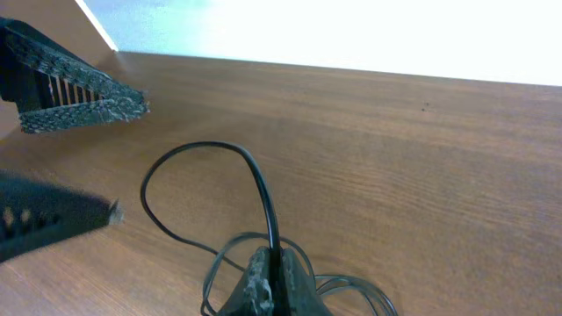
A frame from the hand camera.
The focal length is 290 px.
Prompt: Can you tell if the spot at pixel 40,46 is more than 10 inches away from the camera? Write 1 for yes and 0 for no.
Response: 0

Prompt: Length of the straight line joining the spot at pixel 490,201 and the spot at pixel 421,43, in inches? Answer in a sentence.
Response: It's about 9.9 inches.

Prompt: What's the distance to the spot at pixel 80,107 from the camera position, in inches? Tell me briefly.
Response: Looks like 7.0 inches.

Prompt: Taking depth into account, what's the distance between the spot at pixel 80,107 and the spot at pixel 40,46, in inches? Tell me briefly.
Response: Close to 1.5 inches.

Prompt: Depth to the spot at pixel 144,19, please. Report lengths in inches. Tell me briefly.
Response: Roughly 26.2 inches.

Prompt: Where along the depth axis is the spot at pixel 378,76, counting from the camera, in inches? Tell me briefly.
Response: Depth: 19.5 inches.

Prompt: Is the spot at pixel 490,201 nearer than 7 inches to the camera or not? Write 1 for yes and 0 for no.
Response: 0

